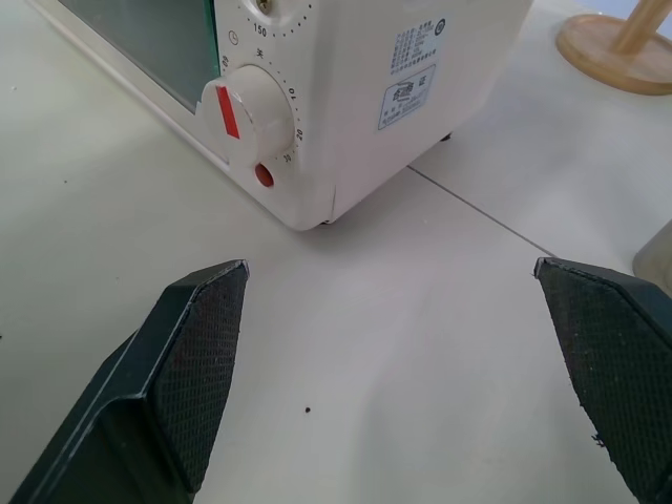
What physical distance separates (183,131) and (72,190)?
0.07 meters

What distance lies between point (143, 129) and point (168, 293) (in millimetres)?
235

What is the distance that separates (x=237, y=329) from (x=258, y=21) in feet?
0.35

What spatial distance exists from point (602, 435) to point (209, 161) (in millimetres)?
236

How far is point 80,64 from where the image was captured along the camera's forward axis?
0.31 m

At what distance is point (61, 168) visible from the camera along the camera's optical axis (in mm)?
248

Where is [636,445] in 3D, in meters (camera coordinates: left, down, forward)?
(-0.049, 0.031, 0.066)

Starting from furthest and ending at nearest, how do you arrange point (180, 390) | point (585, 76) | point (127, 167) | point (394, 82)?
1. point (585, 76)
2. point (127, 167)
3. point (394, 82)
4. point (180, 390)

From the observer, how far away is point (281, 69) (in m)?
0.15

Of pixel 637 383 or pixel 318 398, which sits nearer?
pixel 637 383

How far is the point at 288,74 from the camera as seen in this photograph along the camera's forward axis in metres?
0.15

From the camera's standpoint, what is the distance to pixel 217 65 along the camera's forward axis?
177mm

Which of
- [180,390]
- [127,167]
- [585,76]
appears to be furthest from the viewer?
[585,76]

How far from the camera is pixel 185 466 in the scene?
6.5cm

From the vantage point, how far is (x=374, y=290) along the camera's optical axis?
0.21 meters

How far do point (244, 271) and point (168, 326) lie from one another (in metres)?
0.04

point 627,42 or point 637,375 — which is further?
point 627,42

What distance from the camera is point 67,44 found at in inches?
12.60

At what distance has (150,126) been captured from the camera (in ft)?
0.90

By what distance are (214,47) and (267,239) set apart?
0.10 metres

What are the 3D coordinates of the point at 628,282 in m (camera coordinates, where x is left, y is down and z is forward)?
(-0.054, 0.006, 0.074)

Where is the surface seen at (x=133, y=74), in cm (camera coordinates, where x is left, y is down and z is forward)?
(12.0, -10.8, 25.0)
